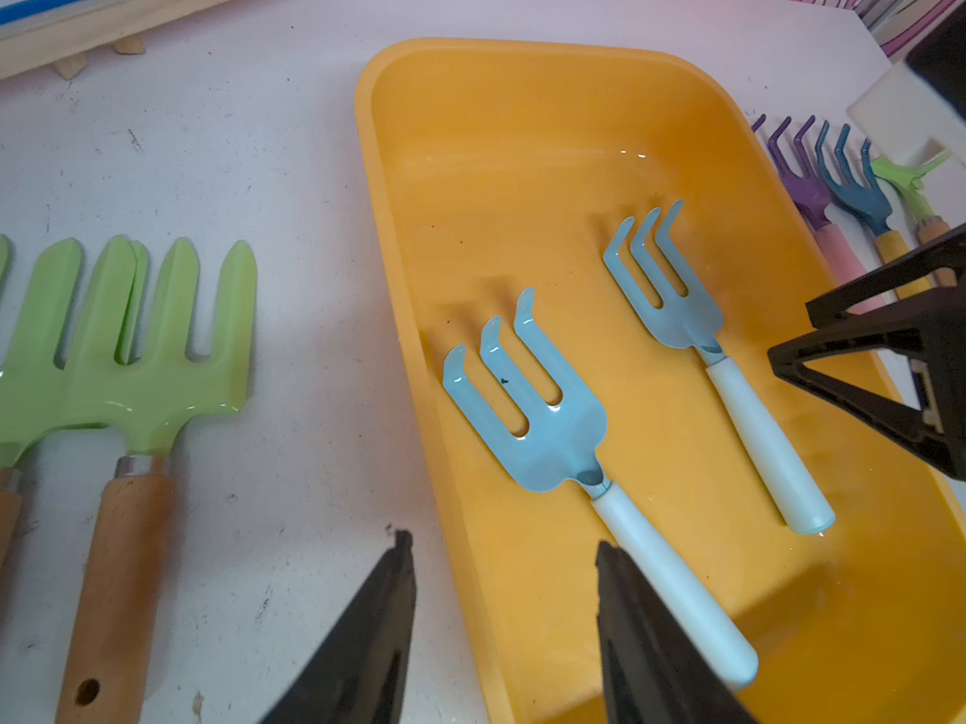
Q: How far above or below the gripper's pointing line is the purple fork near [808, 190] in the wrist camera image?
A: up 1.0 cm
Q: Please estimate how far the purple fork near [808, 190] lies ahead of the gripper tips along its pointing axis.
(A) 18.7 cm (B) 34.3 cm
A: (B)
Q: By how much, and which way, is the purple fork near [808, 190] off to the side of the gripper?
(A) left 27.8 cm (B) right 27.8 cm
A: (B)
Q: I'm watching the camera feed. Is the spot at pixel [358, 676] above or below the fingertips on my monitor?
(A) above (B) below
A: (B)
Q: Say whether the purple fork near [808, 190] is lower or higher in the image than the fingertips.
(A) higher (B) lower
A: (A)
